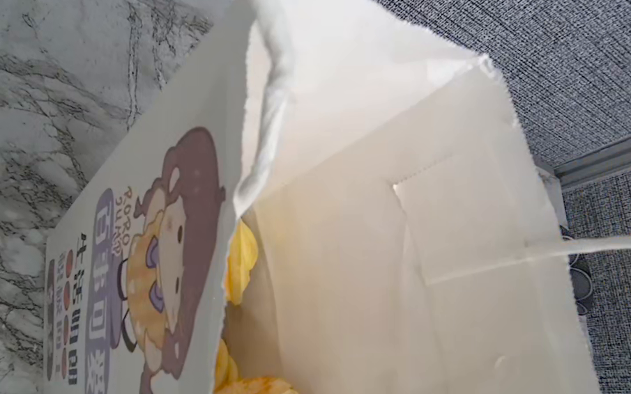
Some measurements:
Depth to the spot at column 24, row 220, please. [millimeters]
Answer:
It's roughly 293mm from the lens.
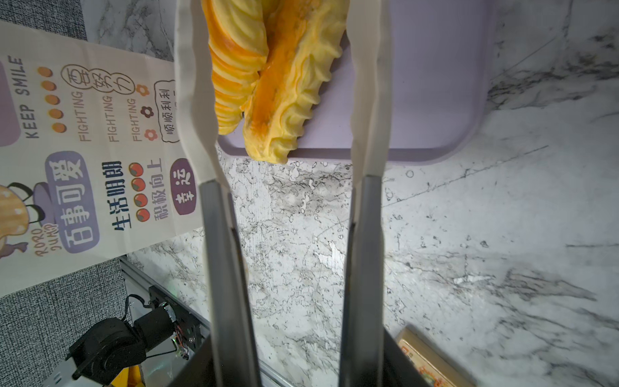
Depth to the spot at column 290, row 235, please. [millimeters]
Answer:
It's roughly 262mm from the lens.
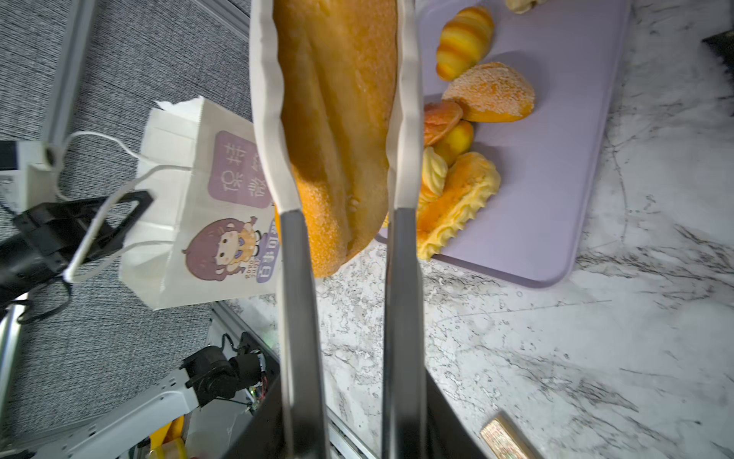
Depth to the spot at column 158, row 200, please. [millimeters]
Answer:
It's roughly 327mm from the lens.
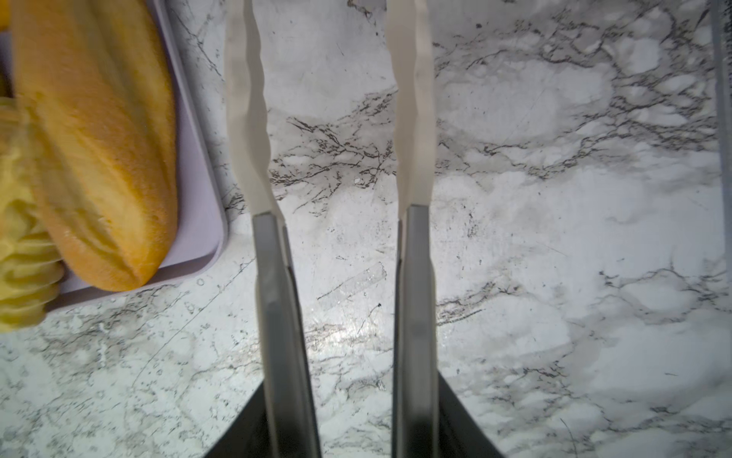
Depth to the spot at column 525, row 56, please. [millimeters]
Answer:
It's roughly 179mm from the lens.
